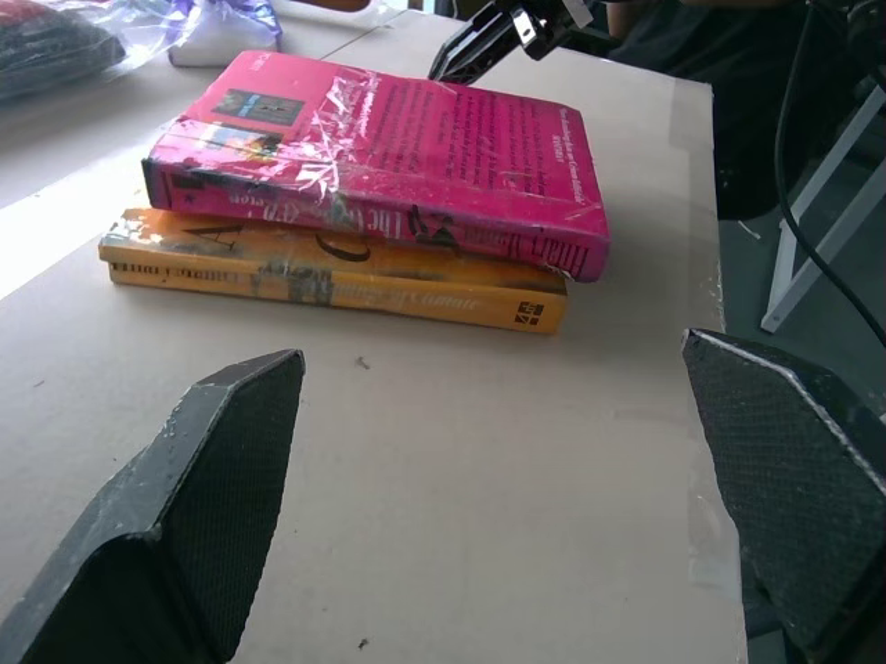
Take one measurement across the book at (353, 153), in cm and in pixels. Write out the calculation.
Actual span ≈ 22.8 cm
Endpoints: (174, 122), (599, 196)
Span in pixels = √((599 - 174)² + (196 - 122)²) = 431 px
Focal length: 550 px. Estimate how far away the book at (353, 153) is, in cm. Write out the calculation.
Depth = focal length · actual span / span in pixels = 550 · 22.8 / 431 = 29.1 cm
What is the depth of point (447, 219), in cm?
26.6
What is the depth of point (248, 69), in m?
0.343
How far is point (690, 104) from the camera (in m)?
0.589
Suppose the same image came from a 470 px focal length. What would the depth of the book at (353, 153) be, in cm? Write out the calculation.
Depth = focal length · actual span / span in pixels = 470 · 22.8 / 431 = 24.9 cm
